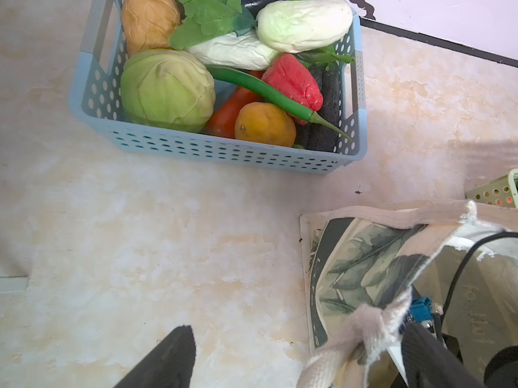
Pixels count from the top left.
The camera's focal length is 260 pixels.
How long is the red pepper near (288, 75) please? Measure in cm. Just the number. 7.2
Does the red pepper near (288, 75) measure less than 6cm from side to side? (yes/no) Yes
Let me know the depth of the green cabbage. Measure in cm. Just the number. 25.4
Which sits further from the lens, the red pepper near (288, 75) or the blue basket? red pepper
